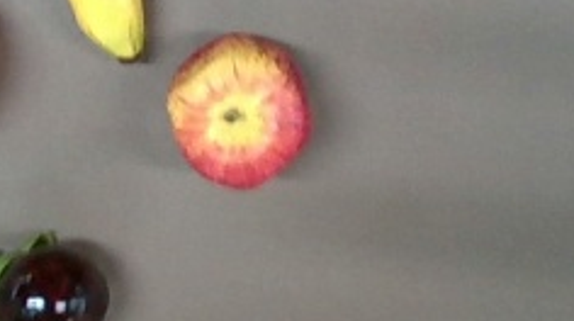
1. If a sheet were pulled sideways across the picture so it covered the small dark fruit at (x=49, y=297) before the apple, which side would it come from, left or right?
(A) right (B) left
(B)
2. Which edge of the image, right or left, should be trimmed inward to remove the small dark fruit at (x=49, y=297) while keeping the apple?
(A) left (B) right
(A)
